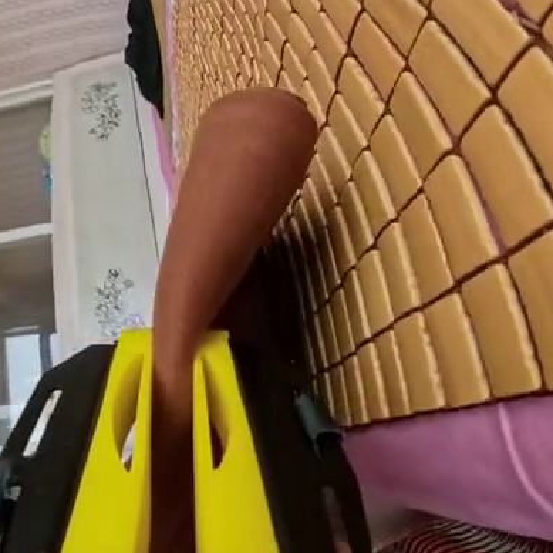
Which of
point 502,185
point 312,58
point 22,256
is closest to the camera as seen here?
point 502,185

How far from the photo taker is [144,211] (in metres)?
1.500

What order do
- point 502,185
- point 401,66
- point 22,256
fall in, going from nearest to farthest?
point 502,185, point 401,66, point 22,256

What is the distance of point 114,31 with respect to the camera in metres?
1.677

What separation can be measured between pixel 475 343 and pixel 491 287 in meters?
0.020

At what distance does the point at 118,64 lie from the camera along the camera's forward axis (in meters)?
1.743

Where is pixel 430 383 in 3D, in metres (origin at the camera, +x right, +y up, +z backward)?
(0.062, -0.040, -0.153)

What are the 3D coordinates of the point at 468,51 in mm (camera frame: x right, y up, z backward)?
(61, 67, -107)

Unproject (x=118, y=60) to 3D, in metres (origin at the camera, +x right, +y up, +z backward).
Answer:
(-0.720, 1.106, -1.751)

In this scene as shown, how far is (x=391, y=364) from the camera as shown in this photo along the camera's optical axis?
0.181 metres

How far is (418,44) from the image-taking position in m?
0.127

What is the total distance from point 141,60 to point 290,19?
146.8 cm

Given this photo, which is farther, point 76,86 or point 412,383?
point 76,86

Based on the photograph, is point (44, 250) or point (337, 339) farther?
point (44, 250)

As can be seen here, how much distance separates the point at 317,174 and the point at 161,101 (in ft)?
4.636

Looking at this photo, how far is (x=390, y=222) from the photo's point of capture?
174 mm

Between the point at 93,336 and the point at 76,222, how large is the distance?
0.486 m

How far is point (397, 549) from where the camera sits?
341 millimetres

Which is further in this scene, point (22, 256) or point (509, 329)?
point (22, 256)

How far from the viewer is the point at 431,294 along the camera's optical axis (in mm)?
150

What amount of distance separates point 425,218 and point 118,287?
1392 mm

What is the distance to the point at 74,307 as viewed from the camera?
4.395 feet

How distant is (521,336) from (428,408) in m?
0.059
